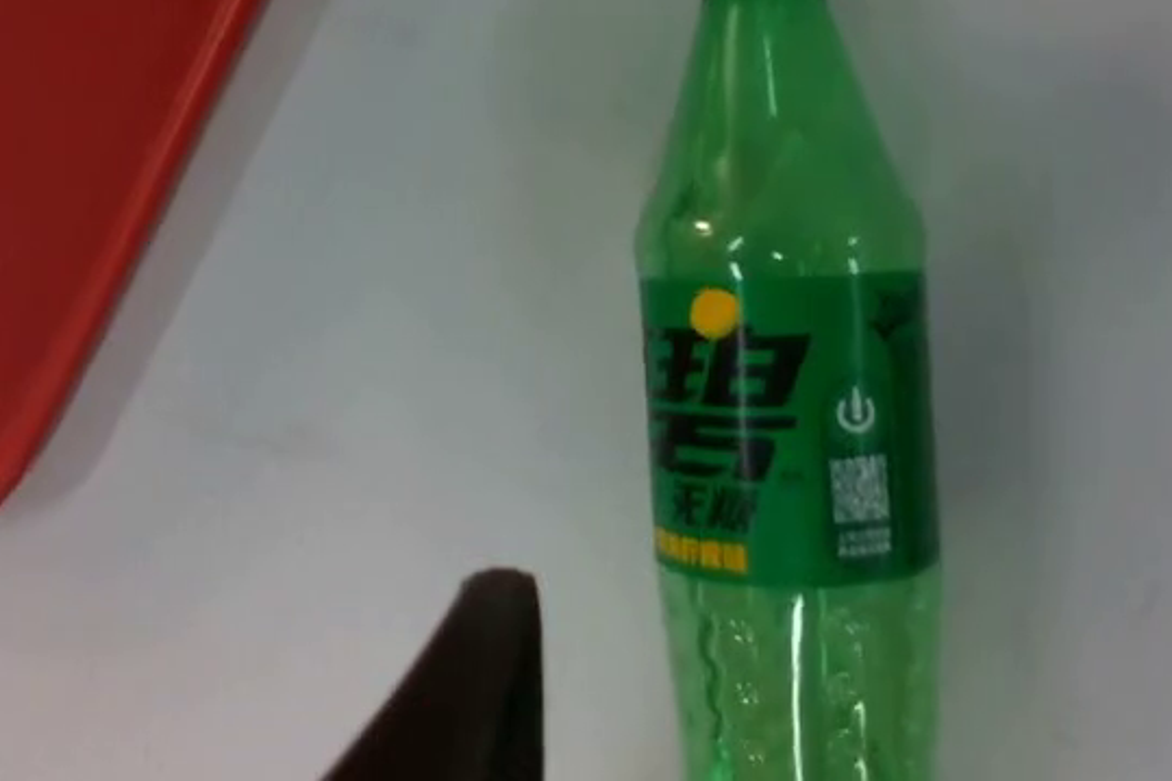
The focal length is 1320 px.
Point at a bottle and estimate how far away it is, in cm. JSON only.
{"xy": [781, 227], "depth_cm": 26.0}
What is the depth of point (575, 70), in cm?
31.7
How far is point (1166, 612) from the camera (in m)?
0.320
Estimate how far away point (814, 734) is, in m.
0.268
